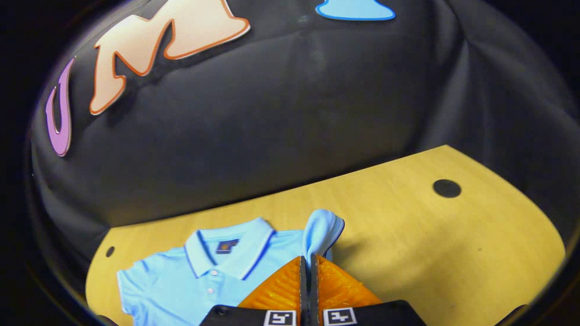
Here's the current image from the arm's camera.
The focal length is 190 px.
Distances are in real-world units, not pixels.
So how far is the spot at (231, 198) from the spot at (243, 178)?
61 millimeters
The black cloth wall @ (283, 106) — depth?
291 millimeters
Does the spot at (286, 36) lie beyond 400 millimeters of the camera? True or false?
false
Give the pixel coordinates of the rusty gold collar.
I'd need a view that shows the rusty gold collar, and this one doesn't.
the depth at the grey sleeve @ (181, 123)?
I can't tell, because I don't see any grey sleeve.
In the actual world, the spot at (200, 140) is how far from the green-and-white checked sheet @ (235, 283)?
I can't find the green-and-white checked sheet in this picture.
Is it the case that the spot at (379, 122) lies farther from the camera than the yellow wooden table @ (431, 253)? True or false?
true
